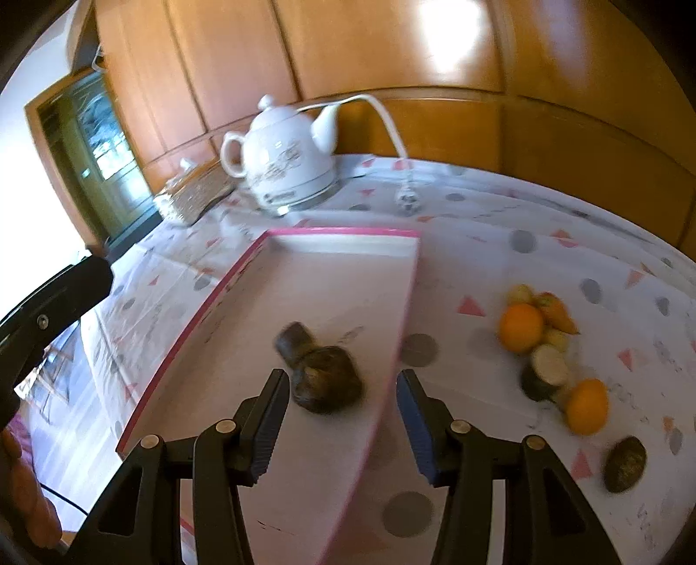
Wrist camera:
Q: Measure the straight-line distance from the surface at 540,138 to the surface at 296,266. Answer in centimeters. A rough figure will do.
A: about 40 centimeters
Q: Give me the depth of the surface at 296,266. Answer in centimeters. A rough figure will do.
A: about 29 centimeters
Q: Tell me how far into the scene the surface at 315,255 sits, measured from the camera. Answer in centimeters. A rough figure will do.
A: about 30 centimeters
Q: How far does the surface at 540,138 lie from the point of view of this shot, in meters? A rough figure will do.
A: about 0.25 meters
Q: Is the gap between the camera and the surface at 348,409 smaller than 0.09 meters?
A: no
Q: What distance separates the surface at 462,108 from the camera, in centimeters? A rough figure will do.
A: about 29 centimeters
